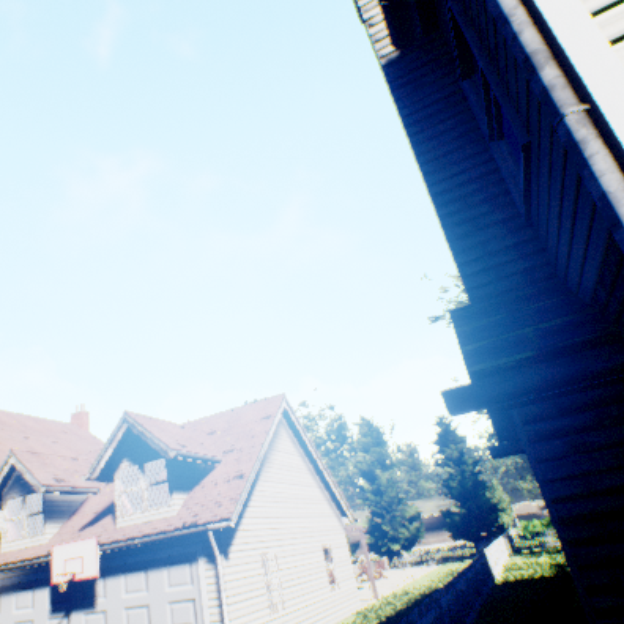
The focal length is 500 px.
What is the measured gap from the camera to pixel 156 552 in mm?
12911

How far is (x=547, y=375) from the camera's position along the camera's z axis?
2869mm

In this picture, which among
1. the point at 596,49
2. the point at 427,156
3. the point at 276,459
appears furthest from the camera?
the point at 276,459

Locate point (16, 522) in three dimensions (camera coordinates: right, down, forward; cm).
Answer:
(-1029, 734, 1585)

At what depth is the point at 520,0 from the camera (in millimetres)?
2560

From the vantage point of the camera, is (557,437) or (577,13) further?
(557,437)

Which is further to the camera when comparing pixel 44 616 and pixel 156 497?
pixel 156 497

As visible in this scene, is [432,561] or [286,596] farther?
[432,561]

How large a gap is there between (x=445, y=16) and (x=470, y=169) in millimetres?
1379

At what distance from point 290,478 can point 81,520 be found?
286 inches

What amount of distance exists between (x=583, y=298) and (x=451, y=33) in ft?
7.97

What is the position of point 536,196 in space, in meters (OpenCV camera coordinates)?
(1.50, -0.78, 3.79)

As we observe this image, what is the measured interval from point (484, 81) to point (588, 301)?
5.74 feet

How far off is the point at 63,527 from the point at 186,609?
5.74 m

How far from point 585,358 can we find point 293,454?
17081 mm

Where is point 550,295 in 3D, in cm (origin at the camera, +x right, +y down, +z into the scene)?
(162, -10, 384)

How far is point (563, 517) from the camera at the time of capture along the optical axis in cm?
309

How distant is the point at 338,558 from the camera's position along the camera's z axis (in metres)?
19.5

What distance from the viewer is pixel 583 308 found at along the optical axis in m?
3.43

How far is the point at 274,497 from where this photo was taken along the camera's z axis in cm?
1619

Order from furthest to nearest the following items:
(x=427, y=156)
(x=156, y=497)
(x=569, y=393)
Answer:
(x=156, y=497) → (x=427, y=156) → (x=569, y=393)

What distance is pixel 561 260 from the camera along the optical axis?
375cm

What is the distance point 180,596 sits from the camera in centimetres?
1233
